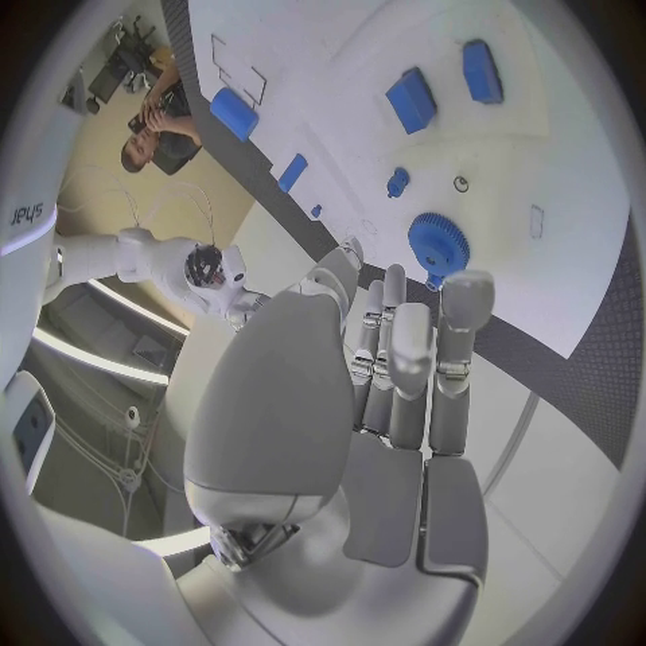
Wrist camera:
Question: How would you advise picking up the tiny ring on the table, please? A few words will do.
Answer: Pinch it gently with two fingertips.

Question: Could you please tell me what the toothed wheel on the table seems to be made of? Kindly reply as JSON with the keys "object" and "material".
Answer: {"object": "toothed wheel", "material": "probably plastic"}

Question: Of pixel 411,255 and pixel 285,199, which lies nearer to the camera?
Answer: pixel 411,255

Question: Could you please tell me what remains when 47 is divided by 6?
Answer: The remainder is 5, because 6 times 7 is 42.

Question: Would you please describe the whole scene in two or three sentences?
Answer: A fisheye view shows a grey and white robotic hand reaching toward a white table with a dark patterned edge. Several blue parts, including a gear and some blocks, are spread over the table along with a small ring. To the left there is another white robot arm, and a person is sitting in the background holding a device.

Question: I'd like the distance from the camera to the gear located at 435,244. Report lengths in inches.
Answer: 5.3 inches

